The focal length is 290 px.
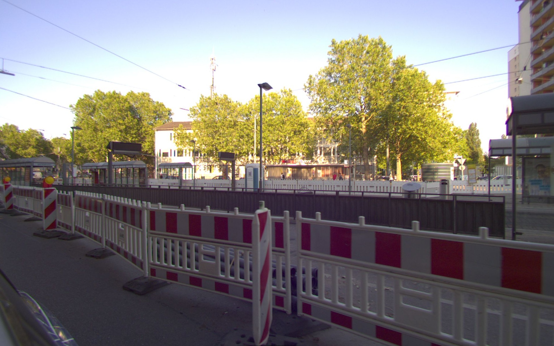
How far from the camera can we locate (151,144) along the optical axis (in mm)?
76820

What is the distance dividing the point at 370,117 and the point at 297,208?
106ft

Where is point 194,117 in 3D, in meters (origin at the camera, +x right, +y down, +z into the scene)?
(-14.88, -10.09, 54.87)

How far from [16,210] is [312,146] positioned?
47072mm

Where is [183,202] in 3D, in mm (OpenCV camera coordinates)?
(-3750, 1249, 12038)

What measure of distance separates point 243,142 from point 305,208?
43956mm

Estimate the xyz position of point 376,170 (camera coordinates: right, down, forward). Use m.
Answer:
(21.40, -0.36, 59.26)

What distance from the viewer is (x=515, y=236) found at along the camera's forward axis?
6.37 meters

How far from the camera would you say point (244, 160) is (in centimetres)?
6421

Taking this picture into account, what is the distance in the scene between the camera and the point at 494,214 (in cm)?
614

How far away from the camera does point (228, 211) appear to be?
34.3 feet

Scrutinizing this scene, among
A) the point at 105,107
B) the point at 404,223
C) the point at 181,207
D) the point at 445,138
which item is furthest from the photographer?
the point at 105,107

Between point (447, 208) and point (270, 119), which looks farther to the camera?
point (270, 119)

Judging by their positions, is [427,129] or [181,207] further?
[427,129]

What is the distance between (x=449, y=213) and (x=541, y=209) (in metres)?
8.97

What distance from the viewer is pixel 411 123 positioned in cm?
3669

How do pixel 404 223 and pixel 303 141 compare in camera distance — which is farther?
pixel 303 141

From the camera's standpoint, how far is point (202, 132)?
180 feet

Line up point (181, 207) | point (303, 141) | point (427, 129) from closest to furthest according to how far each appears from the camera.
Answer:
point (181, 207)
point (427, 129)
point (303, 141)

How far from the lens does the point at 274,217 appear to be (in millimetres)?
9495

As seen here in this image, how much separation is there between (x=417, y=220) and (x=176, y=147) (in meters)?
55.8

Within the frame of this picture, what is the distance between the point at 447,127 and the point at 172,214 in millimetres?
40636

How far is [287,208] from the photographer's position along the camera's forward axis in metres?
9.10
